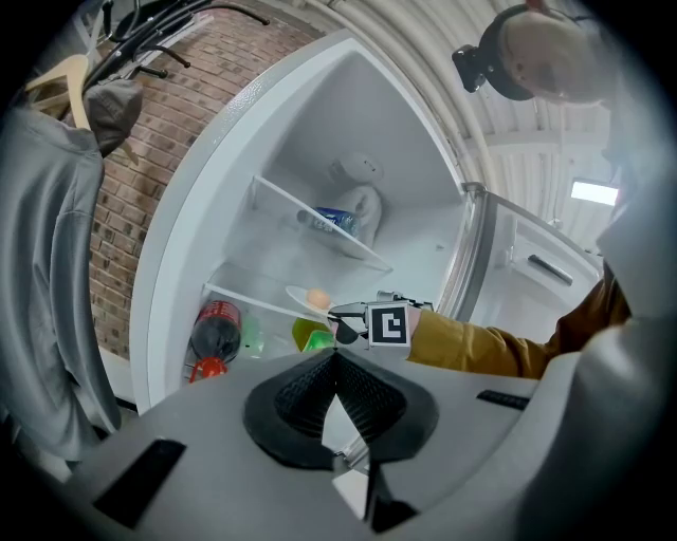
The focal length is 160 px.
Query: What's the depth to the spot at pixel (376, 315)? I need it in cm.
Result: Depth: 19.1 cm.
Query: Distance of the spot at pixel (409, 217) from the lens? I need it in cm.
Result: 46.0 cm, roughly.
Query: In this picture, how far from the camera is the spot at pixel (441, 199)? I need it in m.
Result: Looks like 0.365 m.
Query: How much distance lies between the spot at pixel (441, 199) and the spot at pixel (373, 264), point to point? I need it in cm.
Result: Around 27.9 cm.
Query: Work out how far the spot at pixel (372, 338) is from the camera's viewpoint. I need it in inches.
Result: Estimated at 7.3 in.
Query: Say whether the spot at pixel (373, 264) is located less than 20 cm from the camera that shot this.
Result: No
